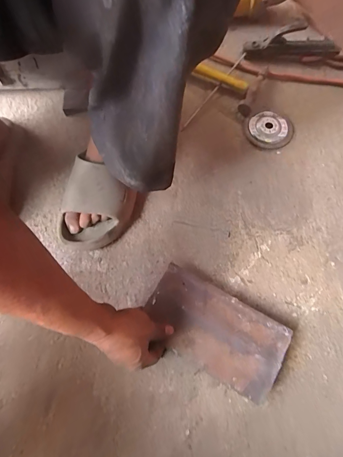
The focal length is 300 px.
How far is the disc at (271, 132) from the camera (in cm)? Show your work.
Edge pixels: (243, 130), (294, 130)
True size ≈ 9.8 cm
Size in the image = 294 - 243 = 51 px
Depth = focal length · true size / size in the image = 300 · 9.8 / 51 = 57.6 cm
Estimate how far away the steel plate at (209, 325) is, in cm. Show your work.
Edge pixels: (152, 293), (280, 371)
True size ≈ 22.5 cm
Size in the image = √((280 - 152)² + (371 - 293)²) = 150 px
Depth = focal length · true size / size in the image = 300 · 22.5 / 150 = 45.0 cm
